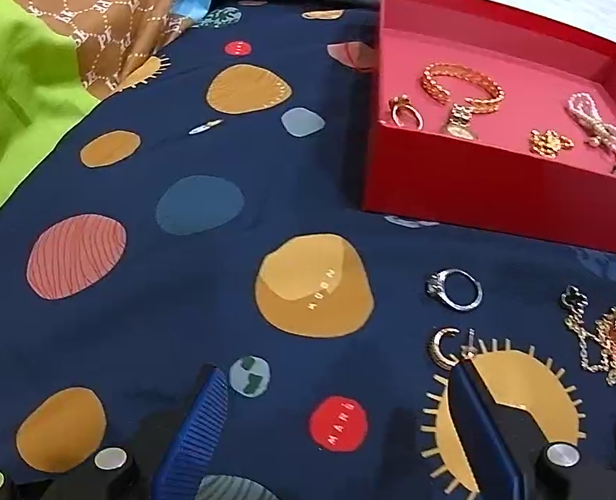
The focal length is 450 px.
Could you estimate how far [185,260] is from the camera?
0.180 meters

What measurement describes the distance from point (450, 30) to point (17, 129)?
0.342 m

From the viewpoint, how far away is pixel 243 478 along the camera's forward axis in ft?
0.417

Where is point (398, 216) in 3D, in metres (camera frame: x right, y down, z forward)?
(0.042, -0.016, 0.202)

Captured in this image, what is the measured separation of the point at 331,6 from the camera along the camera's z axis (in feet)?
1.219

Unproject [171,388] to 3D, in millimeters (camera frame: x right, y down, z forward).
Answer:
(-48, 48, 144)

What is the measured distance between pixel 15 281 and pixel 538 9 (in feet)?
1.631

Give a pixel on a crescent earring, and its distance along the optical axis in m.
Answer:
(446, 347), 0.163 m

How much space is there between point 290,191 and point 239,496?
0.450ft

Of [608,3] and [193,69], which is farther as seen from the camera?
[608,3]

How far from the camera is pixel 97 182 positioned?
0.209 m

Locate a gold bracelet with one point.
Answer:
(461, 86)

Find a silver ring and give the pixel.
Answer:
(455, 286)

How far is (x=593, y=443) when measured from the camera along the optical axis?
0.138 meters

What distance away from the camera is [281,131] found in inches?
9.51

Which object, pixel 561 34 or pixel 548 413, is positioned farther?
pixel 561 34

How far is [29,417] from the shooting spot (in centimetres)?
12.9

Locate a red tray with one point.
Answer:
[516, 194]

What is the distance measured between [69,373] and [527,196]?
0.658ft

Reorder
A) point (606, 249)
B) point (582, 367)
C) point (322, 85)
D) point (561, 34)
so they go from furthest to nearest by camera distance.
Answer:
point (561, 34) > point (322, 85) > point (606, 249) > point (582, 367)

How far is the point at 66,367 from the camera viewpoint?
144 mm
